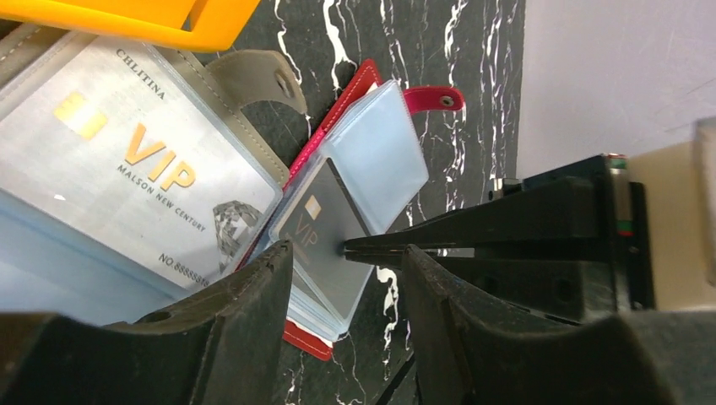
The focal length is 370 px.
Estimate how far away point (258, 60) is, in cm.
12.2
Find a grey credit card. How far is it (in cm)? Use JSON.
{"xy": [322, 221], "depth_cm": 19.3}
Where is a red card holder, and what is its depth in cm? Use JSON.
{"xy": [428, 97], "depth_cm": 24.1}
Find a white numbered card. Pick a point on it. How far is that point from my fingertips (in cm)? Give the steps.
Where the fingertips would meet: at (345, 249), depth ≈ 14.9 cm
White numbered card: at (120, 159), depth ≈ 11.2 cm
Ahead = object depth - fingertip depth = 11.2 - 14.9 = -3.7 cm
Right of the fingertips ≈ -6.9 cm
Down from the fingertips ≈ -3.2 cm
Straight-line distance = √(ahead² + right² + down²) = √((-3.7)² + (-6.9)² + (-3.2)²) = 8.5 cm
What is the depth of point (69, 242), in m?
0.105
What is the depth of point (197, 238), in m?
0.138
